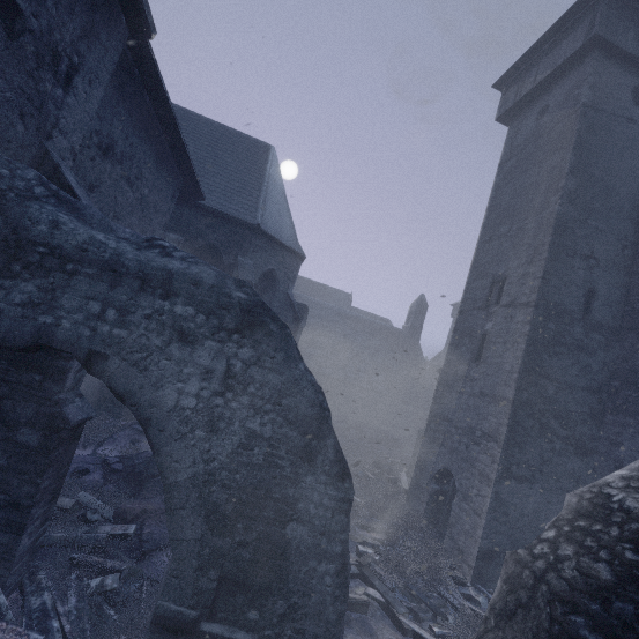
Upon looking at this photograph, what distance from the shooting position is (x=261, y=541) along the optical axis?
280 cm

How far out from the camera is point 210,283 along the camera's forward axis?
119 inches

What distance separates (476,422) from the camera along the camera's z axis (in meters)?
9.45

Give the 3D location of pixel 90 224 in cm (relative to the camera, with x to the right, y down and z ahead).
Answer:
(-198, -82, 316)

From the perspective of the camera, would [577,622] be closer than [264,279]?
Yes

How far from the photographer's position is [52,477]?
4282 millimetres

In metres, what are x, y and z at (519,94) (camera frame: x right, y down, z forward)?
(6.61, -7.48, 12.15)

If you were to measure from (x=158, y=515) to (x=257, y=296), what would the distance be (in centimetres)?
489

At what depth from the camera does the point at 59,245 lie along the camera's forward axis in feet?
9.43

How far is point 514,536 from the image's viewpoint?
27.1ft

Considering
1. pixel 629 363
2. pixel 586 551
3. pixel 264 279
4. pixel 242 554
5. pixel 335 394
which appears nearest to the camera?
pixel 586 551

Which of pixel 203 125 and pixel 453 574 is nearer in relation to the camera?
pixel 453 574

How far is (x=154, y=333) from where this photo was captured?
9.47ft

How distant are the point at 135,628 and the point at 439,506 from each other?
8548 millimetres

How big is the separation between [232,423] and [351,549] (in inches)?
264

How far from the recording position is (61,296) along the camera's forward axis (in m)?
2.85

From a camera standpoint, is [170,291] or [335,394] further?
[335,394]

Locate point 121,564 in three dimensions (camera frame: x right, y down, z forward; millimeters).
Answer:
(-2504, 3092, 4721)

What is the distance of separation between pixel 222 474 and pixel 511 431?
25.2ft

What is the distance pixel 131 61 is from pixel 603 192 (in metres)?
11.0

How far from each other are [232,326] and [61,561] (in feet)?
14.3

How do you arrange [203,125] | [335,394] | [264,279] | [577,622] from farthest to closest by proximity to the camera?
[335,394], [203,125], [264,279], [577,622]

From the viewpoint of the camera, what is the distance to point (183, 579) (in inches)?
107
